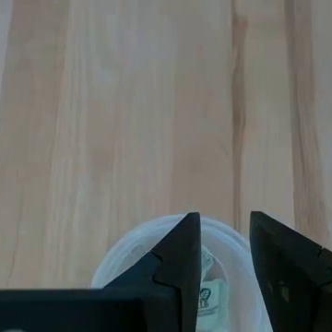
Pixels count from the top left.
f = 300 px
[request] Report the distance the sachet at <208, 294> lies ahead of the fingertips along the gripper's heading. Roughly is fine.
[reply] Looks like 0.07 m.
